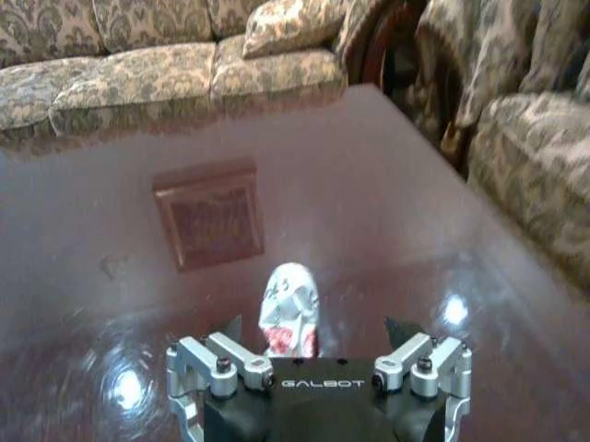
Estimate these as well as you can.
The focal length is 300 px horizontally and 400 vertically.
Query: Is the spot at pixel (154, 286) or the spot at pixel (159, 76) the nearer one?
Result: spot at pixel (154, 286)
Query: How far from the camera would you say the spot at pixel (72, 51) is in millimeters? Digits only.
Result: 1430
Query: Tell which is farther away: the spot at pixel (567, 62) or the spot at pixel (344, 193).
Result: spot at pixel (567, 62)
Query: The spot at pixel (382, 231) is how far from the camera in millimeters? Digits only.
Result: 465
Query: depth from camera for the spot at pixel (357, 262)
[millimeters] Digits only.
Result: 427
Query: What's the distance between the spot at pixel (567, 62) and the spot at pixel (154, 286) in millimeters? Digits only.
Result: 1095
